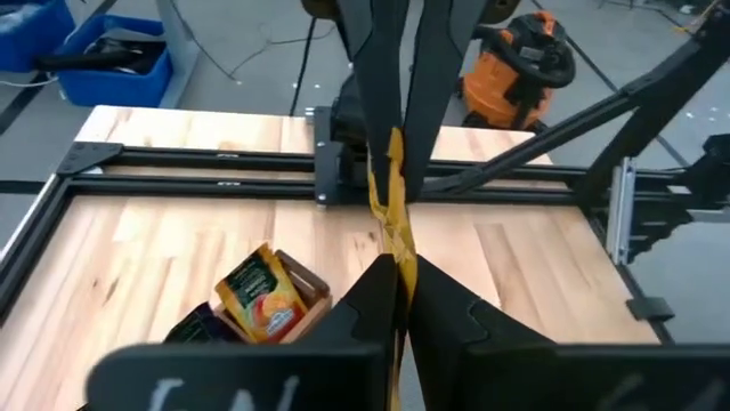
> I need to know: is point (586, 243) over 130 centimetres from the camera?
No.
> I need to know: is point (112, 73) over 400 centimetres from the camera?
No.
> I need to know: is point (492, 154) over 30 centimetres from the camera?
Yes.
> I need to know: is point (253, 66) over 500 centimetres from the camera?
No.
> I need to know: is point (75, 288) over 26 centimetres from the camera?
Yes.
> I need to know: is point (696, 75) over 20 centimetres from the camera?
Yes.
